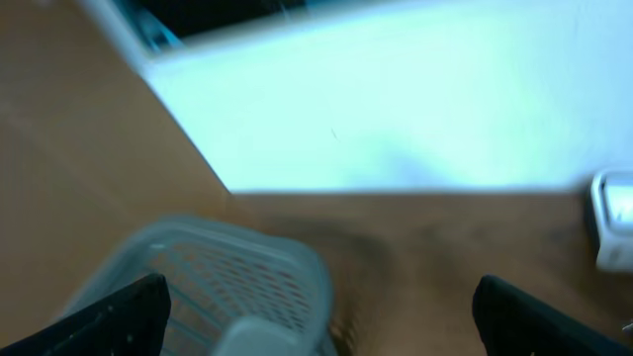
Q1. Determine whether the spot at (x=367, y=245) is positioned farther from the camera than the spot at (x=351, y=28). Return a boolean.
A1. True

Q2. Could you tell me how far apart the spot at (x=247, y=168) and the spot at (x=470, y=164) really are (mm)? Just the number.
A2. 486

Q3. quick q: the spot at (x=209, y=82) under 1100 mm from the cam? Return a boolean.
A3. True

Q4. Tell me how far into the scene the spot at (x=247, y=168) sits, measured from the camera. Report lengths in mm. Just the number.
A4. 773

